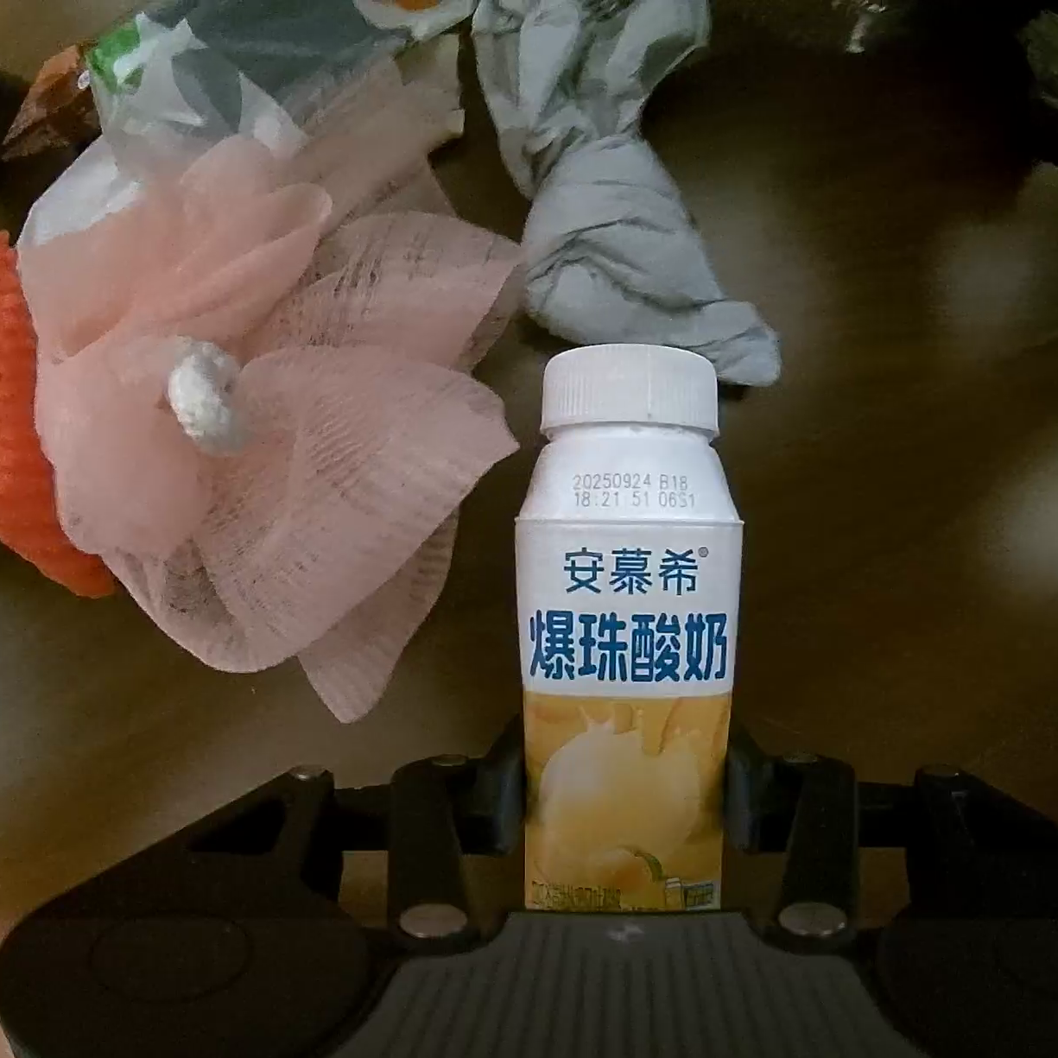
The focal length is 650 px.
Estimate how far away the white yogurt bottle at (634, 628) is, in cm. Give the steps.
Actual size ≈ 3.9 cm
Edge pixels: (518, 627), (737, 630)
Size in the image = sqrt((737 - 518)^2 + (630 - 627)^2) = 219 px
Depth = focal length * actual size / size in the image = 650 * 3.9 / 219 = 11.6 cm
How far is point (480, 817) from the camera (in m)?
0.094
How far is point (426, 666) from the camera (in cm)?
17.7
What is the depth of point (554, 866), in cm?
11.1
